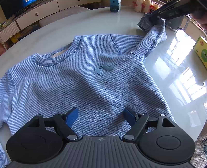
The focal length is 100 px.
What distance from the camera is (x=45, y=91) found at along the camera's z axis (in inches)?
6.56

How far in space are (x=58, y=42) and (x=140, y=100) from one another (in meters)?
0.27

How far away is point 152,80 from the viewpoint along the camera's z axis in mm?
160

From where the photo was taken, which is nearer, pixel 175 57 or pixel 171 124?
pixel 171 124

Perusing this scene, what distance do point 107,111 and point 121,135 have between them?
0.05 metres

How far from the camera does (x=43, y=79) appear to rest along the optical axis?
0.18m

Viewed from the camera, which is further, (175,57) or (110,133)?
(175,57)

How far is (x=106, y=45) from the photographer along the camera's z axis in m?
0.22

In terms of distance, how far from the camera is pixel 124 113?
0.14 metres

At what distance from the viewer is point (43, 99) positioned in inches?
6.34

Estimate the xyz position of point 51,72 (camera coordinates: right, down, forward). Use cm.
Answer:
(-10.8, -3.1, 19.2)

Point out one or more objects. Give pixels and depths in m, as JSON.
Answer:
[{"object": "white table", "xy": [90, 21], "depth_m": 0.299}, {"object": "raised sleeve", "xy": [153, 37], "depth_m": 0.186}]

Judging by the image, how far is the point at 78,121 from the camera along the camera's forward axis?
0.14 m

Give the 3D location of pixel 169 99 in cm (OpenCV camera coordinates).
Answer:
(14.2, 2.8, 15.7)

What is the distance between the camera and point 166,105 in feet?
0.46

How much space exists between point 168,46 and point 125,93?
0.772ft

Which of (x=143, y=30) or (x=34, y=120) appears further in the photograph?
(x=143, y=30)

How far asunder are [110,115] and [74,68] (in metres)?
0.11
